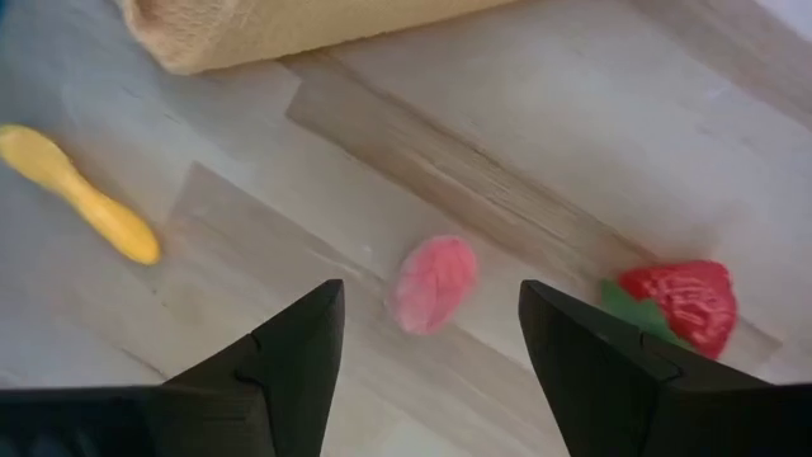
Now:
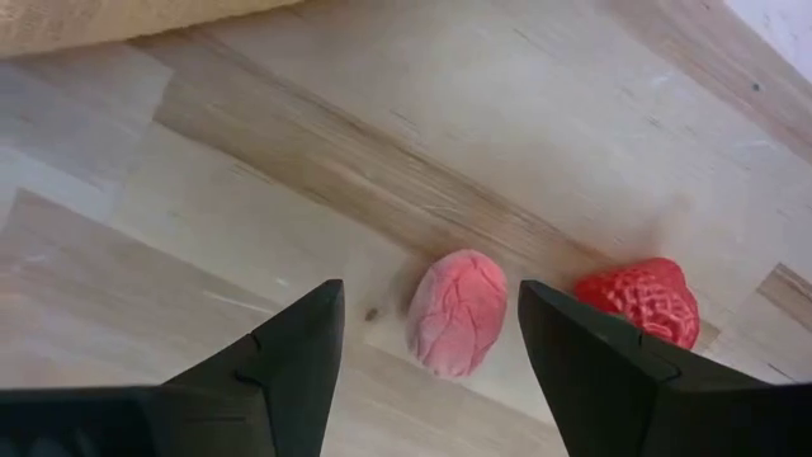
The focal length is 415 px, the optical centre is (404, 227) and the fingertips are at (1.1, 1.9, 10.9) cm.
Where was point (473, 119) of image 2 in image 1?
[532, 124]
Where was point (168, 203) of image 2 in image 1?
[287, 178]
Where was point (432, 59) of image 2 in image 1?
[501, 72]
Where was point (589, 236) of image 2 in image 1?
[634, 233]
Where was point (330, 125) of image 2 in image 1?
[412, 123]
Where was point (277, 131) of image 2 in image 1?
[372, 127]
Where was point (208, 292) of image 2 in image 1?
[310, 250]
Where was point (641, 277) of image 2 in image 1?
[677, 271]
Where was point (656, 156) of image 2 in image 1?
[706, 164]
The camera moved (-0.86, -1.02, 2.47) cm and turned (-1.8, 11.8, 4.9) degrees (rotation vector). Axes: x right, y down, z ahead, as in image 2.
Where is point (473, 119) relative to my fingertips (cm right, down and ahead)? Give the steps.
Match in image 1: (532, 124)
Lens distortion: small
Corrected for the turn = (532, 124) rotated by (1.8, -11.8, -4.9) degrees = (434, 108)
Disparity in x = 434 - 473 = -39 px
Pixels from centre = 434 - 404 = 30 px
Depth = (focal length · move right - pixels from centre · move ahead) / disparity = (415 · (-0.86) - 30 · 2.47) / (-39) = (-356.9 - 74.1) / (-39) = -431 / (-39) = 11.1 cm
Right of the camera = (x - centre x) · depth / focal length = (473 - 404) · 11.1 / 415 = 1.8 cm
Down from the camera = (y - centre y) · depth / focal length = (119 - 227) · 11.1 / 415 = -2.9 cm
Offset = (right, down, depth) - fingertips = (1.8, -2.9, 11.1) - (1.1, 1.9, 10.9) = (0.7, -4.8, 0.2) cm
Between the fingers? no
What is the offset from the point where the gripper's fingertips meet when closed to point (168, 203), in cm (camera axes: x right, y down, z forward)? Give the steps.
Match in image 1: (287, 178)
Lens distortion: small
Corrected for the turn = (287, 178) rotated by (1.8, -11.8, -4.9) degrees = (182, 175)
Disparity in y = 175 - 203 = -28 px
Pixels from centre = 175 - 227 = -52 px
Depth = (focal length · move down - pixels from centre · move ahead) / disparity = (415 · (-1.02) - (-52) · 2.47) / (-28) = (-423.3 - (-128.44)) / (-28) = -294.86 / (-28) = 10.5 cm
Right of the camera = (x - centre x) · depth / focal length = (168 - 404) · 10.5 / 415 = -6.0 cm
Down from the camera = (y - centre y) · depth / focal length = (203 - 227) · 10.5 / 415 = -0.6 cm
Offset = (right, down, depth) - fingertips = (-6.0, -0.6, 10.5) - (1.1, 1.9, 10.9) = (-7.1, -2.5, -0.4) cm
Between the fingers? no
